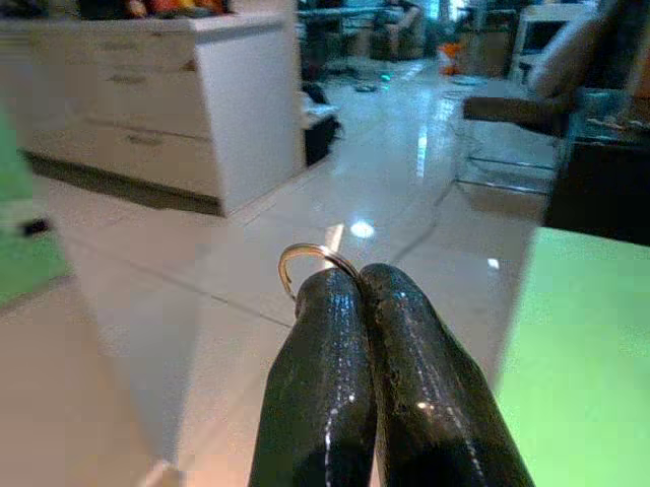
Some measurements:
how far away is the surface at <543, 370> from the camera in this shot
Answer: Somewhere near 333 mm.
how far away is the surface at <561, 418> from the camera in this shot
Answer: Somewhere near 294 mm.
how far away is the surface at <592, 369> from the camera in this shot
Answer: Somewhere near 333 mm.
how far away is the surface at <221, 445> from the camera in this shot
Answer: Somewhere near 843 mm.
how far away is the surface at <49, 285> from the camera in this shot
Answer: Somewhere near 490 mm.
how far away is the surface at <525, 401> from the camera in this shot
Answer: Somewhere near 307 mm.
